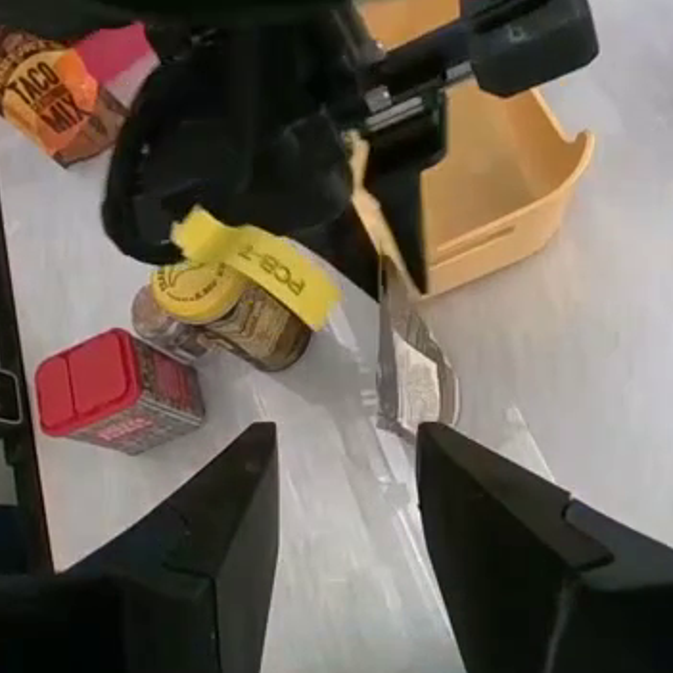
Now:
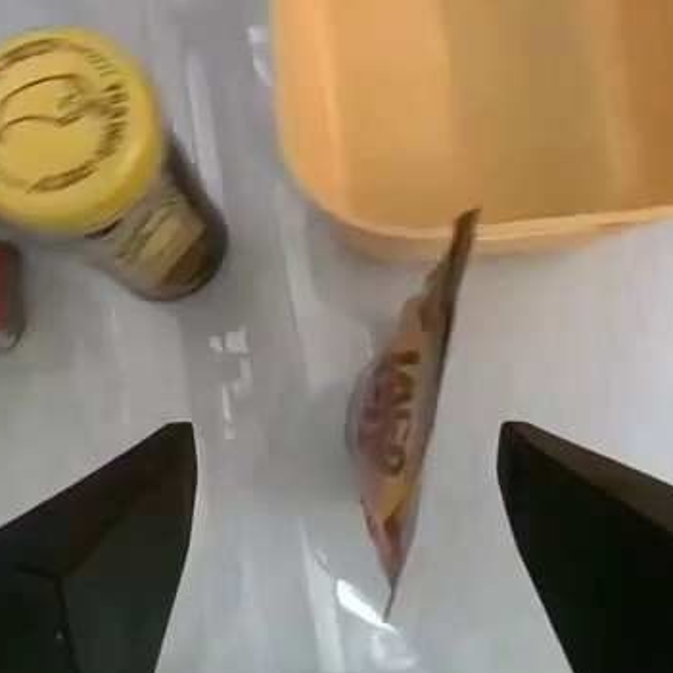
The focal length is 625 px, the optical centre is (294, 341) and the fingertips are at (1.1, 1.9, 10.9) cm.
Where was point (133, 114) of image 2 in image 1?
[229, 253]
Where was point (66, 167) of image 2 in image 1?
[204, 285]
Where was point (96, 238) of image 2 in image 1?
[225, 320]
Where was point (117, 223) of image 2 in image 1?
[234, 309]
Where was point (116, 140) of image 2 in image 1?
[224, 267]
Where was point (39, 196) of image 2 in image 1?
[193, 302]
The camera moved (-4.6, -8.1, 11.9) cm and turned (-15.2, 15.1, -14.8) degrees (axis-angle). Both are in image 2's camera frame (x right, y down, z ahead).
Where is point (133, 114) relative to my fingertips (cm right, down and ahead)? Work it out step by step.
In image 1: (229, 253)
Lens distortion: small
Corrected for the turn = (229, 253) rotated by (15.2, -15.1, 14.8) degrees = (94, 22)
Parallax in y = 22 - 114 = -92 px
Pixels from centre = 22 - 341 = -319 px
Depth = (focal length * move down - pixels from centre * move ahead) / parallax = (625 * (-8.1) - (-319) * 11.9) / (-92) = (-5062.5 - (-3796.1)) / (-92) = -1266.4 / (-92) = 13.8 cm
Right of the camera = (x - centre x) * depth / focal length = (133 - 294) * 13.8 / 625 = -3.6 cm
Down from the camera = (y - centre y) * depth / focal length = (114 - 341) * 13.8 / 625 = -5.0 cm
From the fingertips = (right, down, depth) - fingertips = (-3.6, -5.0, 13.8) - (1.1, 1.9, 10.9) = (-4.7, -6.9, 2.9) cm
Between the fingers? no
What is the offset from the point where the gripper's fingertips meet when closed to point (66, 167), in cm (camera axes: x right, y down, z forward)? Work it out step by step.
In image 1: (204, 285)
Lens distortion: small
Corrected for the turn = (204, 285) rotated by (15.2, -15.1, 14.8) degrees = (57, 51)
Parallax in y = 51 - 167 = -116 px
Pixels from centre = 51 - 341 = -290 px
Depth = (focal length * move down - pixels from centre * move ahead) / parallax = (625 * (-8.1) - (-290) * 11.9) / (-116) = (-5062.5 - (-3451)) / (-116) = -1611.5 / (-116) = 13.9 cm
Right of the camera = (x - centre x) * depth / focal length = (66 - 294) * 13.9 / 625 = -5.1 cm
Down from the camera = (y - centre y) * depth / focal length = (167 - 341) * 13.9 / 625 = -3.9 cm
From the fingertips = (right, down, depth) - fingertips = (-5.1, -3.9, 13.9) - (1.1, 1.9, 10.9) = (-6.2, -5.8, 3.0) cm
Between the fingers? no
